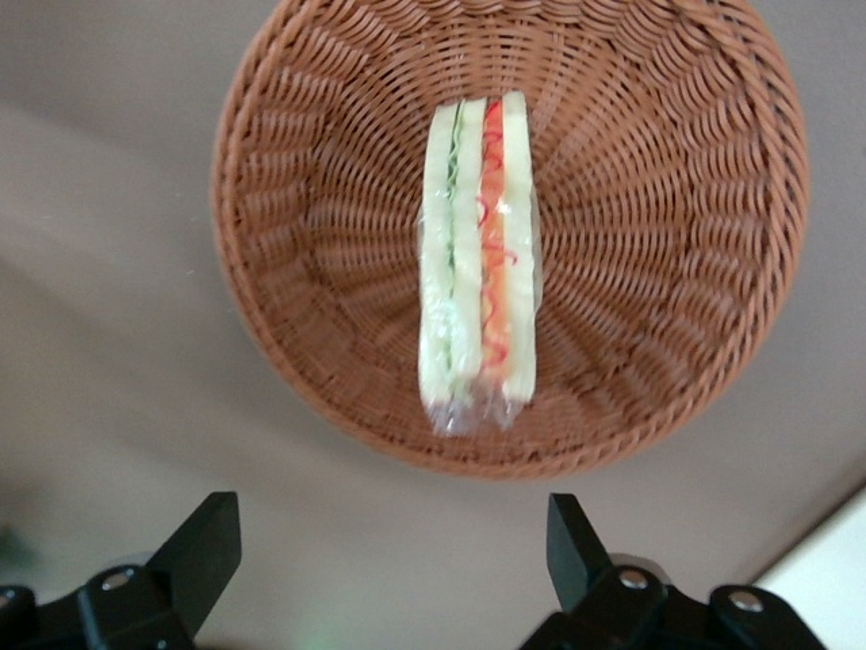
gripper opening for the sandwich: 0.053 m.
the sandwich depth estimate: 0.226 m.
